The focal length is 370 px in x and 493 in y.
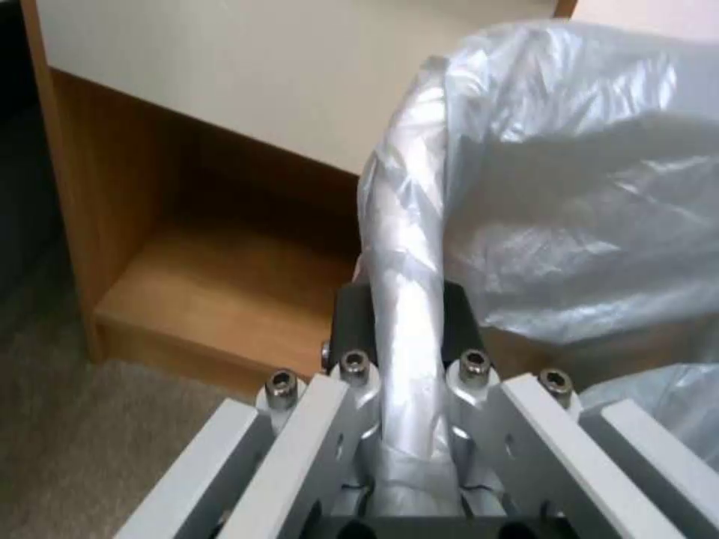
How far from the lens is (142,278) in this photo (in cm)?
45.6

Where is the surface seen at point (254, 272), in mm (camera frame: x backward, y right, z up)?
(-515, -150, -5)

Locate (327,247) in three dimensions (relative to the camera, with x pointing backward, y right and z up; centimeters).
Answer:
(-59.4, -5.3, 2.6)

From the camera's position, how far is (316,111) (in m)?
0.283

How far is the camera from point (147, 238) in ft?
1.623

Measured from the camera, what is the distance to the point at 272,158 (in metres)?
0.625

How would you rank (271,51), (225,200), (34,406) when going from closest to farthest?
(271,51) → (34,406) → (225,200)

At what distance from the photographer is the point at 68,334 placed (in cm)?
45.3

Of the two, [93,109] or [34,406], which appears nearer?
[93,109]

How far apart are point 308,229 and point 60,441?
0.375 m

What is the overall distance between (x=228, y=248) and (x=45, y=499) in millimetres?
286

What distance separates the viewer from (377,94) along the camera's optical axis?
0.276 m

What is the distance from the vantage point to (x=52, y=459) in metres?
0.373

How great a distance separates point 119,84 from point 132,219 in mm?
202

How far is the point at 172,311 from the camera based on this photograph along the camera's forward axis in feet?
1.443

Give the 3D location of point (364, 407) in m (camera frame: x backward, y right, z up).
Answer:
(-0.093, 0.001, -0.027)

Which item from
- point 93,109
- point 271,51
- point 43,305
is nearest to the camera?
point 271,51

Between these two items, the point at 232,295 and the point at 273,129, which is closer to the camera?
the point at 273,129

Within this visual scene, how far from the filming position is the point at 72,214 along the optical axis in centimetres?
35.3

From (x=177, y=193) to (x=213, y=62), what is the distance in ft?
1.107

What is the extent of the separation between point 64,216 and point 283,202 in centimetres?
32.9

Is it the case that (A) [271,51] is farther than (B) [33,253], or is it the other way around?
(B) [33,253]

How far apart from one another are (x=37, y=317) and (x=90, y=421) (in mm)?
142
